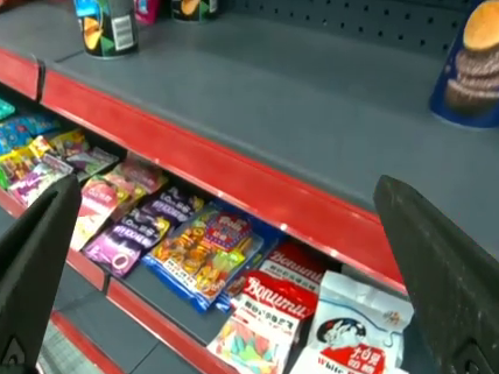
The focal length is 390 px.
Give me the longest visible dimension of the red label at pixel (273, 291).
12.0 cm.
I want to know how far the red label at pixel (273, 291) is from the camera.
65.2 cm.
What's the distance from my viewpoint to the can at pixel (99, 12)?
41.2 cm.
